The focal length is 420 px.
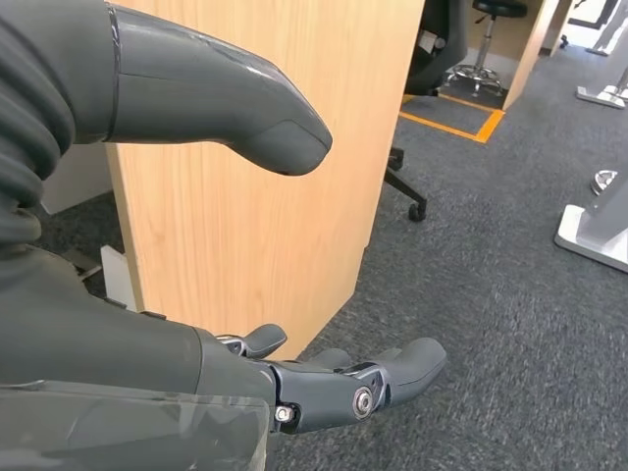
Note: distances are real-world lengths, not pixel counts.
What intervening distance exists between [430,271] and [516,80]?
2159 mm

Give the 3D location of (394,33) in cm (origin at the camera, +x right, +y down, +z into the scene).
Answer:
(12.8, -31.7, 66.3)

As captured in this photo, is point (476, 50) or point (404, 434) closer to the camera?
point (404, 434)

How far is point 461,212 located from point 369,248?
466 millimetres

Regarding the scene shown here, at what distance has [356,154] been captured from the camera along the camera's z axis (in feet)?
2.374

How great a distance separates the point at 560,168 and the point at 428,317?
1.419 meters

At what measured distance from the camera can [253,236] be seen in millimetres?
544

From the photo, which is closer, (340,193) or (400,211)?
(340,193)

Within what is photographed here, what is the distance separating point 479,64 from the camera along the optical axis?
2.979 m

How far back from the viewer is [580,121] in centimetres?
271.0

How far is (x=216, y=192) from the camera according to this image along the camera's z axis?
445 mm

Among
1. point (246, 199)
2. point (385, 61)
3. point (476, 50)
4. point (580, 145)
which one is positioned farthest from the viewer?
point (476, 50)

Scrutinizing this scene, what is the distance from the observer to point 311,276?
2.534 ft

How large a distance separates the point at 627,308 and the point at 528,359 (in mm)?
462

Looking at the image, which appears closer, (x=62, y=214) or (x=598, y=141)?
(x=62, y=214)

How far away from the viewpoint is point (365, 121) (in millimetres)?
698

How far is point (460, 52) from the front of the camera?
1.085 m

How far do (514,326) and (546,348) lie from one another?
0.290ft

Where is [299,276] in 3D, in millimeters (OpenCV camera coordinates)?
(-23, 70, 724)

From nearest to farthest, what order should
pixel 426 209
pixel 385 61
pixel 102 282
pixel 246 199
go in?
pixel 246 199 < pixel 385 61 < pixel 102 282 < pixel 426 209

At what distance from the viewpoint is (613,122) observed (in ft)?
9.315

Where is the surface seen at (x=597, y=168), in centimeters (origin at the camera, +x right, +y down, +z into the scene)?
(143.1, -34.0, 206.9)

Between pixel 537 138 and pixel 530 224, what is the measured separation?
40.47 inches
